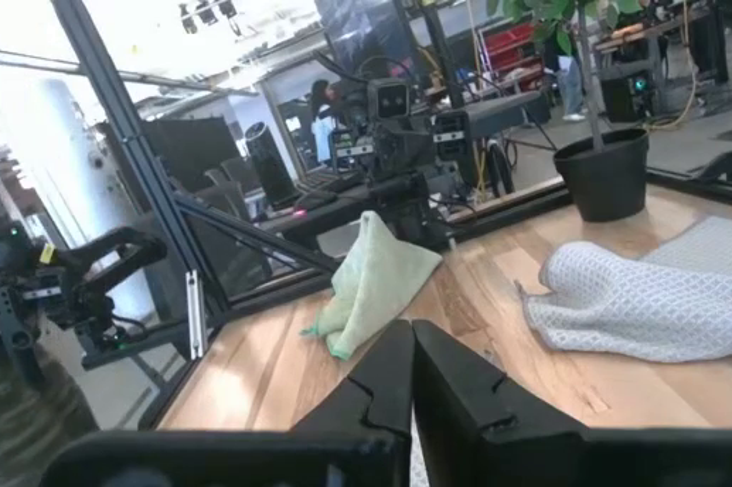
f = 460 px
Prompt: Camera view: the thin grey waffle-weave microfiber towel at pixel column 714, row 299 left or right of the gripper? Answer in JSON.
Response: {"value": "right"}

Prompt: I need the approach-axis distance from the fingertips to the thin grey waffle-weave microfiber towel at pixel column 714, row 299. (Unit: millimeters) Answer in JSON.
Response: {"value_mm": 211}

